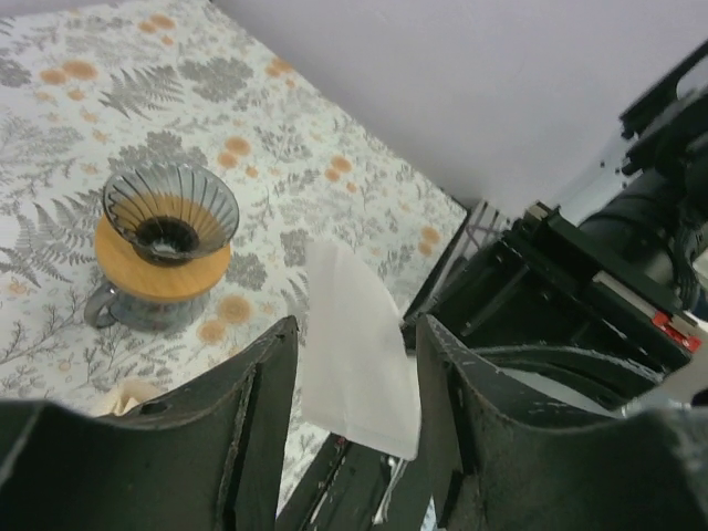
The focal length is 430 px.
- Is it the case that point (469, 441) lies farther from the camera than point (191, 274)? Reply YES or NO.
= NO.
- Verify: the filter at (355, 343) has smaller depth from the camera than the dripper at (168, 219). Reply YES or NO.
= YES.
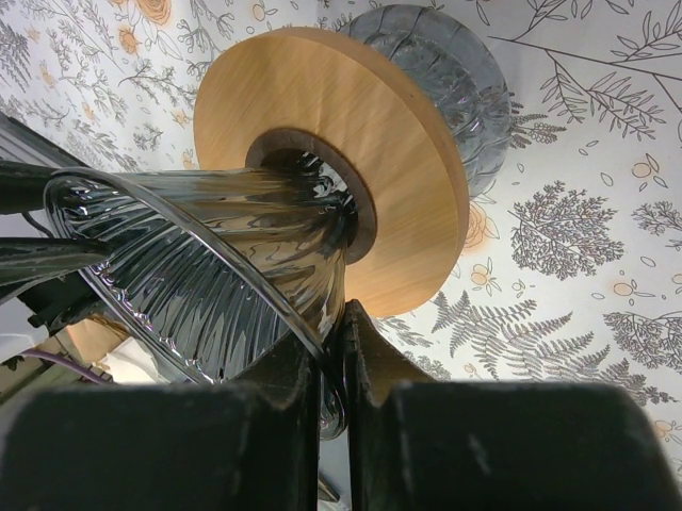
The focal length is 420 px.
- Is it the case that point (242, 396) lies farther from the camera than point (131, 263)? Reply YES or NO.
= NO.
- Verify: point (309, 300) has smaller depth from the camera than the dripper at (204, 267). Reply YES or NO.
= YES.
